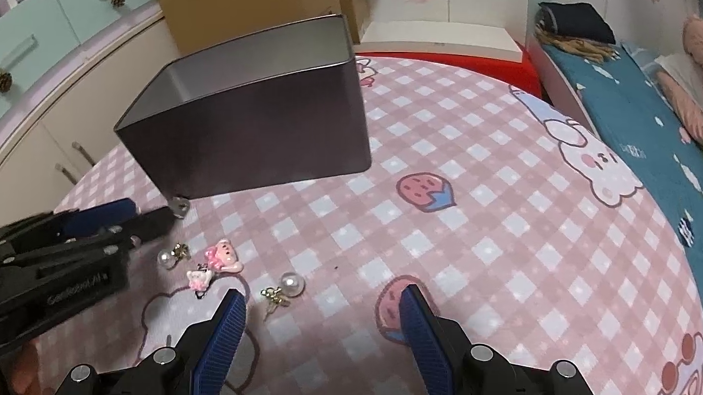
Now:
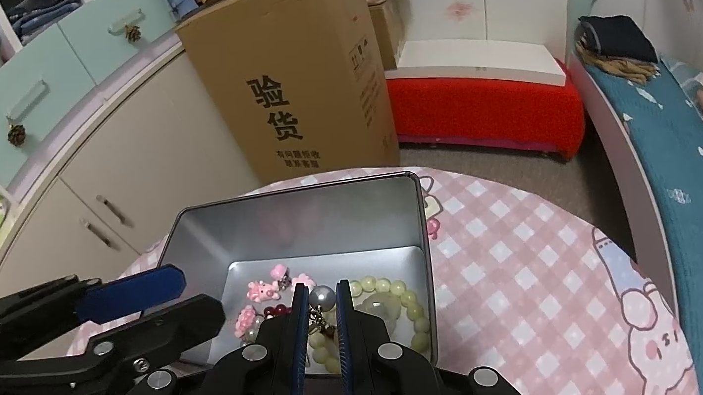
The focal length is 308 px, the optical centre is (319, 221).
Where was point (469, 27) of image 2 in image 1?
[432, 10]
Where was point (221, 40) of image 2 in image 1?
[198, 7]
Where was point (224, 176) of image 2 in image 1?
hidden
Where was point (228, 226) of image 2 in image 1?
[205, 73]
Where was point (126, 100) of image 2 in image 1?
[107, 57]
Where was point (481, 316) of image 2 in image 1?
[410, 122]
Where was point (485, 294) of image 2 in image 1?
[412, 111]
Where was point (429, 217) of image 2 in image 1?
[365, 77]
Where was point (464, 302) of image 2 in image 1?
[395, 115]
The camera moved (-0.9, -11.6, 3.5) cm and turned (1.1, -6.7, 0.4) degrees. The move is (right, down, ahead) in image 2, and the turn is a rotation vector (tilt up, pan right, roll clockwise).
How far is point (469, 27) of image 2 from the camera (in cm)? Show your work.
Match in image 1: (432, 10)
Lens distortion: too large to triangulate
Estimated depth ≈ 98.4 cm
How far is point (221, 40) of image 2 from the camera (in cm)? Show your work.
Match in image 1: (198, 7)
Lens distortion: too large to triangulate
Estimated depth ≈ 65.9 cm
